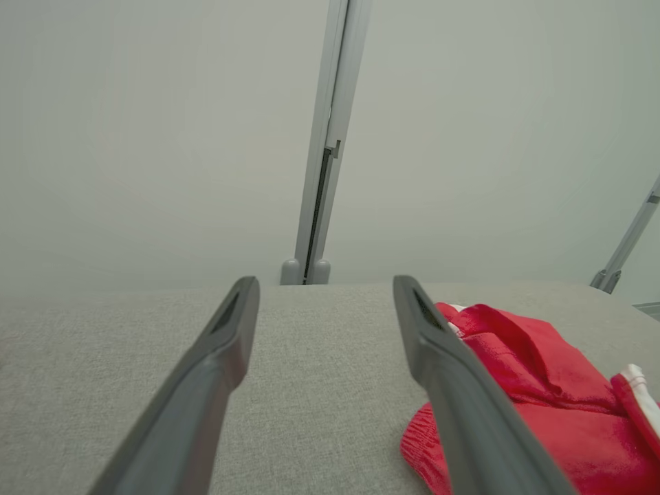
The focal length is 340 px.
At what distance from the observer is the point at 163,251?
646mm

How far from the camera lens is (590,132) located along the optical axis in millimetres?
806

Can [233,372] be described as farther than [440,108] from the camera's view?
No

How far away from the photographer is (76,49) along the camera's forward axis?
47.5 centimetres

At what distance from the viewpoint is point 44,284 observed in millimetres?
605

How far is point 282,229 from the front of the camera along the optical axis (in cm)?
70.3

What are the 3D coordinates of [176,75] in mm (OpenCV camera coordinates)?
(-237, -266, 528)

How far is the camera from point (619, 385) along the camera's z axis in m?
0.250

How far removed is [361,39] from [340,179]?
0.244m

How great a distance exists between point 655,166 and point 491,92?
64.7 centimetres

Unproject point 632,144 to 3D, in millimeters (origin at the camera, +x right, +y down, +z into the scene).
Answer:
(800, -273, 861)

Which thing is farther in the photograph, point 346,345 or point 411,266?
point 411,266

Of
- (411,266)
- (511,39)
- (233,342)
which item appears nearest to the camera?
(233,342)

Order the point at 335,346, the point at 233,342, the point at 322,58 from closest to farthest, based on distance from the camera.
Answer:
the point at 233,342, the point at 335,346, the point at 322,58

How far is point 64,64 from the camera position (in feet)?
1.567

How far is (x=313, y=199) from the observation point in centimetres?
69.7

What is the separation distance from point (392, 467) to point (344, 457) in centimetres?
3.3

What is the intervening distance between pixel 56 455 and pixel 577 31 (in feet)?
3.305

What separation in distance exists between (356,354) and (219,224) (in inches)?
17.41

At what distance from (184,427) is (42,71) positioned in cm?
63.0

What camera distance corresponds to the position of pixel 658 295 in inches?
46.55

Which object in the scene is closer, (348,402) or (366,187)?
(348,402)

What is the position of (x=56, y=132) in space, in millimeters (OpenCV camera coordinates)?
(-417, -176, 510)
